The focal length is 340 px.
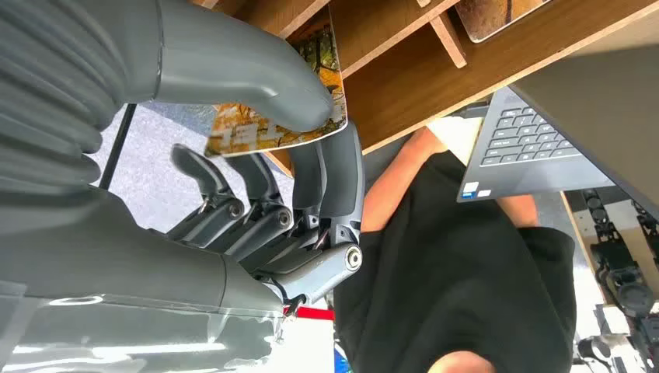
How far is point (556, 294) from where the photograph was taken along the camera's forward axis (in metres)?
0.538

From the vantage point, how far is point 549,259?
56.4 centimetres
